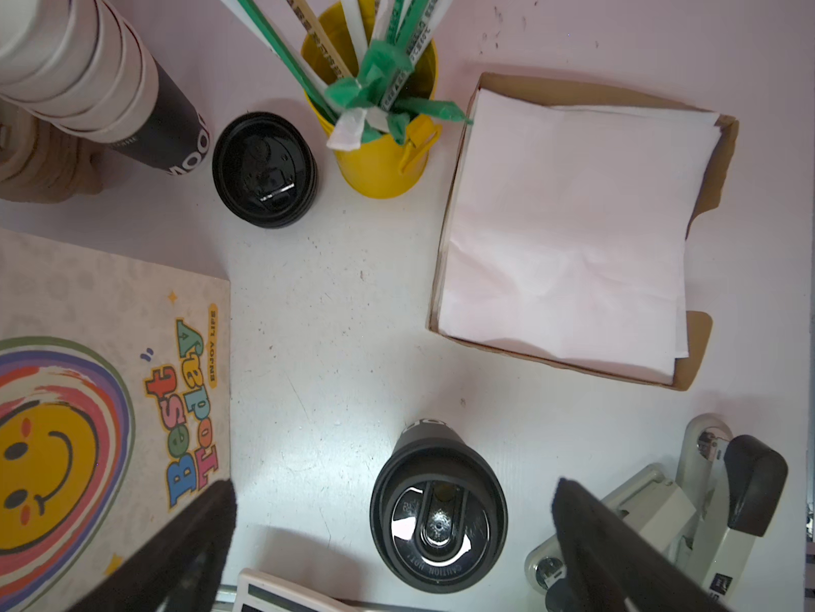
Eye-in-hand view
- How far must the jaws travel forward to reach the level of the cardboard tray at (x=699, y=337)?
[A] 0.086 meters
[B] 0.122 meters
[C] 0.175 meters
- C
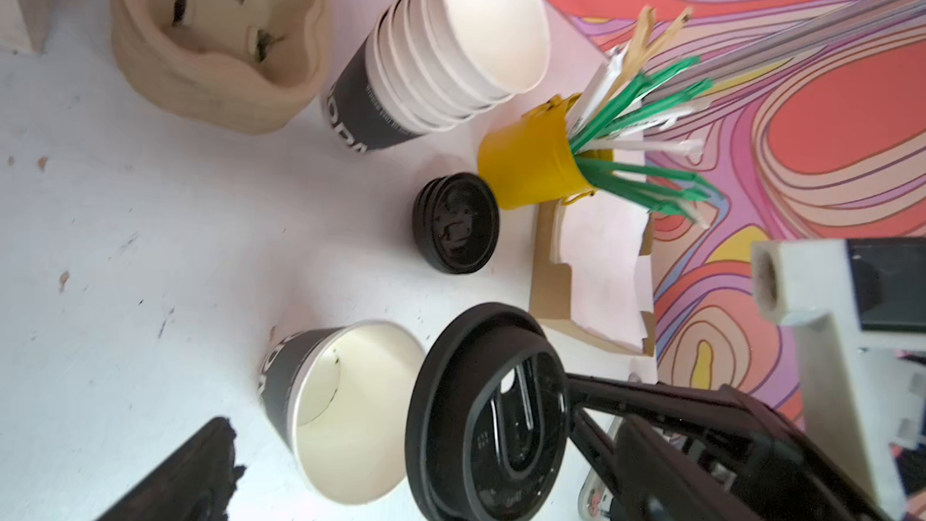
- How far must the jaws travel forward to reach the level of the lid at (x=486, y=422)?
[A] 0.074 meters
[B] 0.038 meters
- B
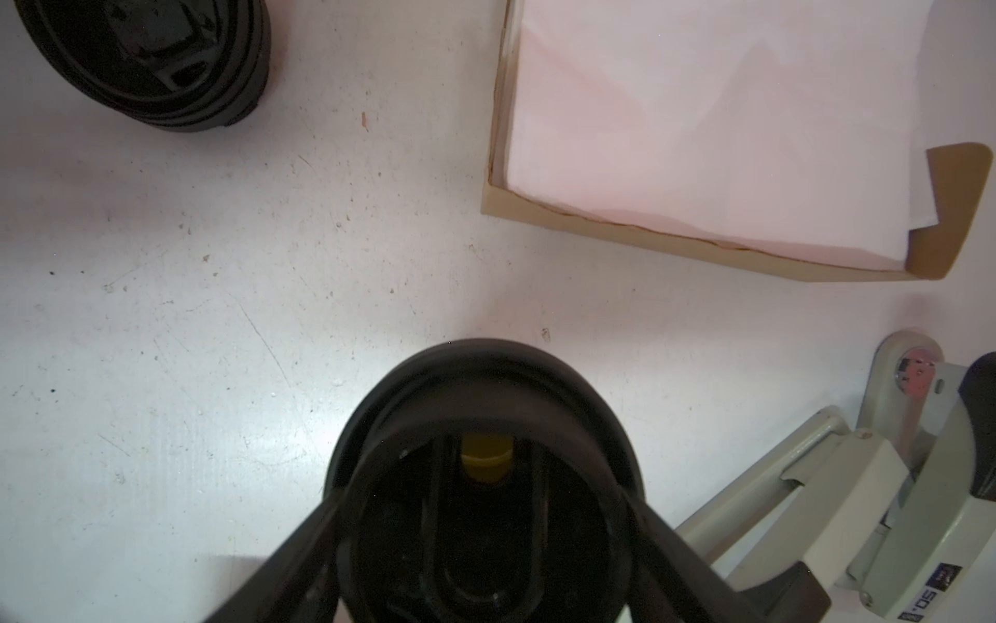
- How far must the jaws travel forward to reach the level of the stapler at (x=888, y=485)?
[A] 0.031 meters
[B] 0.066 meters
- B
